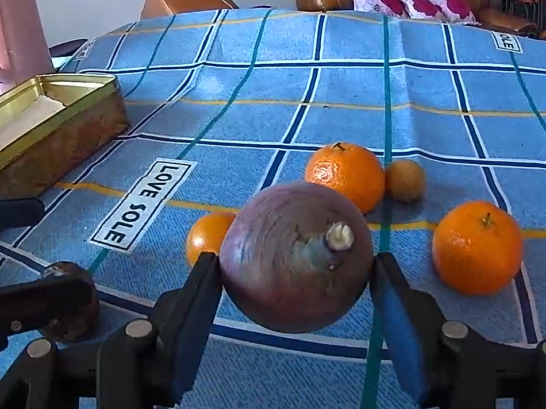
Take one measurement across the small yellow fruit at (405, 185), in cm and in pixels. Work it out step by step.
Actual span ≈ 2.5 cm
Opposite edges: (405, 159), (405, 203)
Span in pixels = 203 − 159 = 44 px
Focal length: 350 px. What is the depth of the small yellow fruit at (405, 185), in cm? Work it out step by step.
Depth = focal length × actual span ÷ span in pixels = 350 × 2.5 ÷ 44 = 19.9 cm
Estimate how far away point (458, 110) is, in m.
0.306
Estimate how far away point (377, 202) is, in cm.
19.4
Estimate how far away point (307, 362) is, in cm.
12.9
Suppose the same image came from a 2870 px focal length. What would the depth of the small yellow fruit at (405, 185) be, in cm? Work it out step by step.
Depth = focal length × actual span ÷ span in pixels = 2870 × 2.5 ÷ 44 = 163.1 cm
